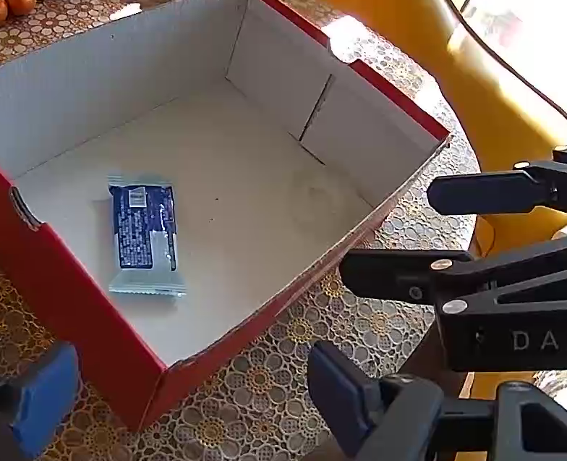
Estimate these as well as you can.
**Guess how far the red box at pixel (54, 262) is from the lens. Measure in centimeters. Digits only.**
24.0

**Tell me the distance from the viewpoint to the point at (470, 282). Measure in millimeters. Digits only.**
158

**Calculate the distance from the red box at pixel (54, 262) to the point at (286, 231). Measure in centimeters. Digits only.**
21.1

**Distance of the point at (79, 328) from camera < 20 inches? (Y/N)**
Y.

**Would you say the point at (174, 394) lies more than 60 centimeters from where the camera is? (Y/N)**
N.

